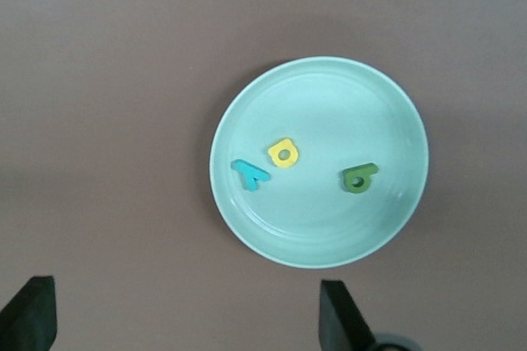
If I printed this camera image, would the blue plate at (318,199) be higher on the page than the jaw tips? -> Yes.
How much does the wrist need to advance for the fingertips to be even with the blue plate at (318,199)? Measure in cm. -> 26.9 centimeters in the pointing direction.
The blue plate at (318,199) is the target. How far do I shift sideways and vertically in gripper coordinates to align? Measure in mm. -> Go 107 millimeters right and 44 millimeters down.
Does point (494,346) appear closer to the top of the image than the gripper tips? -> No.
